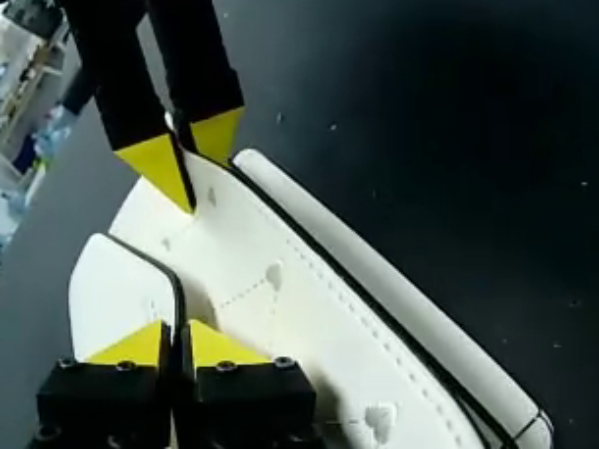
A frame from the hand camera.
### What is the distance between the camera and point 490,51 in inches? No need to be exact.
That's 6 inches.

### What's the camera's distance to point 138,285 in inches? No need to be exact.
I'd say 6 inches.

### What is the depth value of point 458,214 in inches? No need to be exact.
Approximately 5 inches.

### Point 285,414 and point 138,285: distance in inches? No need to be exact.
Just about 4 inches.

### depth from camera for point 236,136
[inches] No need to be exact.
Approximately 10 inches.

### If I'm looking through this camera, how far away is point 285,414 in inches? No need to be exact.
The depth is 3 inches.

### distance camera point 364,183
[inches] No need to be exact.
I'd estimate 6 inches.

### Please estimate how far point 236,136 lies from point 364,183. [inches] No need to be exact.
I get 4 inches.

